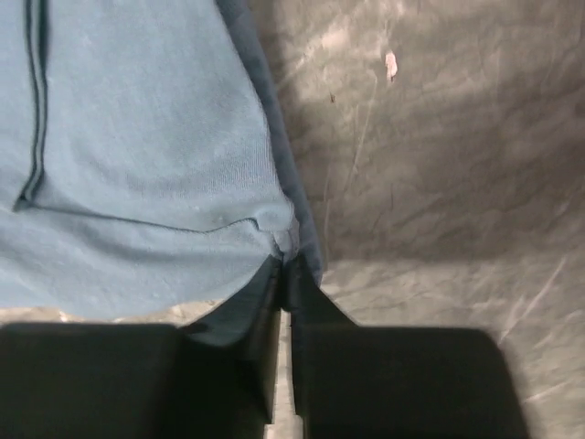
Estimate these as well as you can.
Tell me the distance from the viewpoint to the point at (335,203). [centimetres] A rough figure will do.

~14 centimetres

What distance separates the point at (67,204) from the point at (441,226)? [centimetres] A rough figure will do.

~16 centimetres

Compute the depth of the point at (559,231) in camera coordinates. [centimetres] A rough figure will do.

~13 centimetres

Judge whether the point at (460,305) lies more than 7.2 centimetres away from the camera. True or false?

True

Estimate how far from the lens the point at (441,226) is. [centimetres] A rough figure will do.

~14 centimetres

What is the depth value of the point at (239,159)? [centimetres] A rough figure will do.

~13 centimetres

